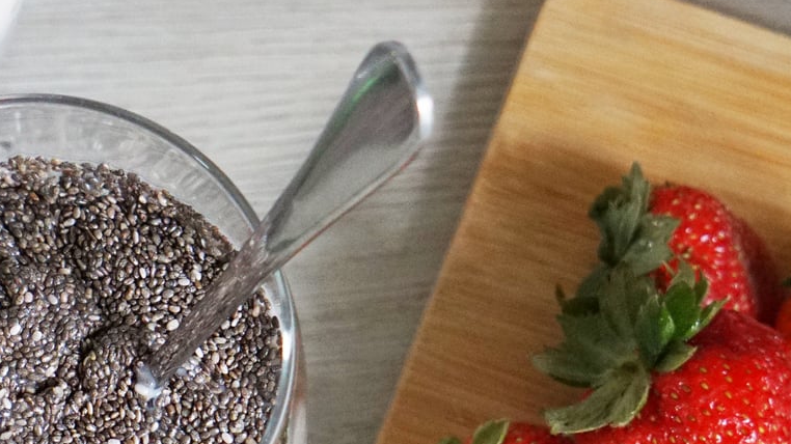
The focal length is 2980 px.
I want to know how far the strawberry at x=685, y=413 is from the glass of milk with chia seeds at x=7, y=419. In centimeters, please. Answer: Approximately 11.0 centimeters.
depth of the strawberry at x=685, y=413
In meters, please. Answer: It's 0.484 meters away.
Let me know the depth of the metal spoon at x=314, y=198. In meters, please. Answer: 0.449 meters.
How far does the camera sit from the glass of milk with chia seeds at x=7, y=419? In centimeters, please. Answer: About 47.2 centimeters.
